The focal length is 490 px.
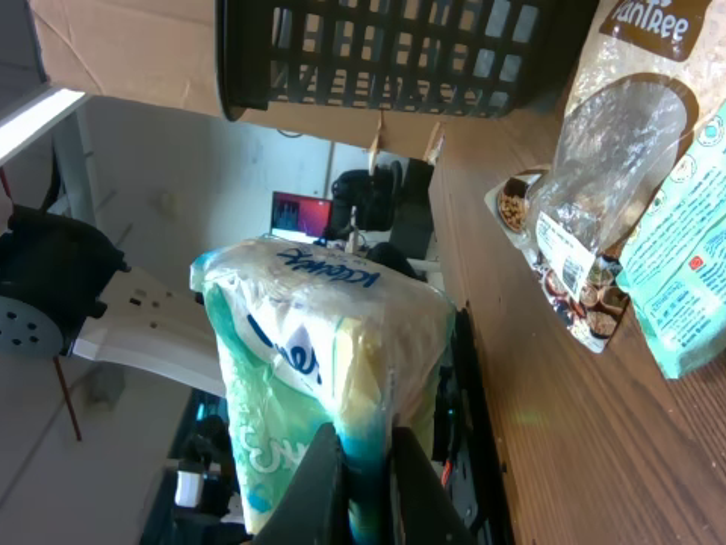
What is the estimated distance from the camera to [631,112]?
0.26m

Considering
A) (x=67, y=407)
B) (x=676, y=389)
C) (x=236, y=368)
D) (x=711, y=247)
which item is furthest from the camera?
(x=67, y=407)

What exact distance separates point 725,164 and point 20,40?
4.16 metres

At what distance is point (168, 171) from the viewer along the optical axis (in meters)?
4.68

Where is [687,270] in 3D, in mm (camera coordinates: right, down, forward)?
(138, -1, 202)

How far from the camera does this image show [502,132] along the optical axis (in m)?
0.56

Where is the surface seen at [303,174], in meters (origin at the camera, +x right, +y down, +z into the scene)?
(-0.586, -0.968, 4.883)

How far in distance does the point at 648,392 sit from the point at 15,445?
5283 millimetres

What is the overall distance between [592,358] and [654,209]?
0.390 feet

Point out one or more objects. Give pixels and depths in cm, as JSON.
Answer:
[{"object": "pack", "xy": [318, 379], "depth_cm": 8.9}]

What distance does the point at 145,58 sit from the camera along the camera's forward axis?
82.3cm

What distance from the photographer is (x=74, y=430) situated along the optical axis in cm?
504.7

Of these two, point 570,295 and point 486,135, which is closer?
point 570,295

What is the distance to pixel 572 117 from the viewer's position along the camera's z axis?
0.950ft

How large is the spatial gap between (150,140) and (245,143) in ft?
2.79

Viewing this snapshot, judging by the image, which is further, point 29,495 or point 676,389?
point 29,495

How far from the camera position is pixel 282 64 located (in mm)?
380

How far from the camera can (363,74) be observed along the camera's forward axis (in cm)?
39.3
